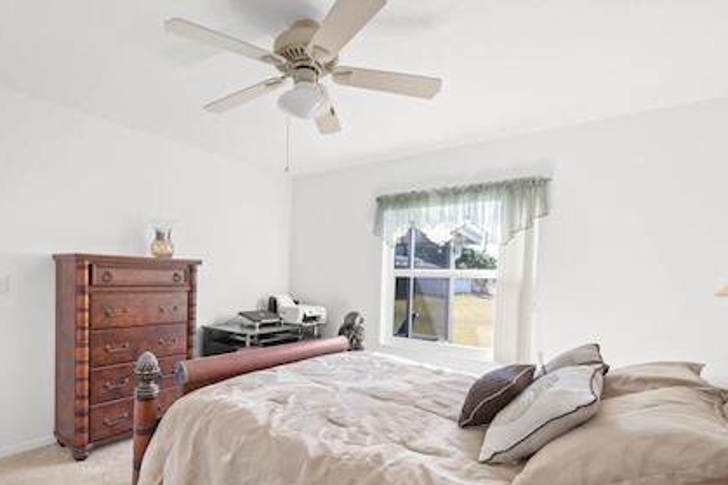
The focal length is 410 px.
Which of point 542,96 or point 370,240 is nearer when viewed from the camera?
point 542,96

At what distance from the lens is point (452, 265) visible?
3774 mm

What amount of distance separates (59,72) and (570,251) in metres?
3.47

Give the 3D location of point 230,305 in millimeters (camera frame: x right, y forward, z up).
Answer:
(-1357, 3847, -640)

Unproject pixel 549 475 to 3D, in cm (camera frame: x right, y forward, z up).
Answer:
(40, 90, -52)

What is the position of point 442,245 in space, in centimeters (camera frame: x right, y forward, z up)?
(66, 385, -7)

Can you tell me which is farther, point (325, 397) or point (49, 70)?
point (49, 70)

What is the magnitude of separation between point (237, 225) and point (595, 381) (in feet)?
11.1

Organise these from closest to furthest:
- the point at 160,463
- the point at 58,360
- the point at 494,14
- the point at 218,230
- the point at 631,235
the point at 160,463 → the point at 494,14 → the point at 58,360 → the point at 631,235 → the point at 218,230

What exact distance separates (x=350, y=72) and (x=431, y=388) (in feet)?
4.66

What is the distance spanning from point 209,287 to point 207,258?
28 cm

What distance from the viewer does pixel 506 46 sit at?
2156 millimetres

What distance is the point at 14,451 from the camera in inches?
86.5

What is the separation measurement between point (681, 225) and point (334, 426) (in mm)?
2649

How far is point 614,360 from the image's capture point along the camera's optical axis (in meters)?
2.99

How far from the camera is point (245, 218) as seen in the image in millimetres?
4054

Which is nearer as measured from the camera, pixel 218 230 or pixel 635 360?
pixel 635 360

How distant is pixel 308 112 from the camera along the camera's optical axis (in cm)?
178

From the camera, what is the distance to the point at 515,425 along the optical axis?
3.72 ft

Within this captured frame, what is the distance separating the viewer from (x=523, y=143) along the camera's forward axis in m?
3.39

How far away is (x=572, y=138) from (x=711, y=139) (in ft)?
2.38

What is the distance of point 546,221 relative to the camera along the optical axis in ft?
10.7

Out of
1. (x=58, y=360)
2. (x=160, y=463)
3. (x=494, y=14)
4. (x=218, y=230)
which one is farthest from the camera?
(x=218, y=230)
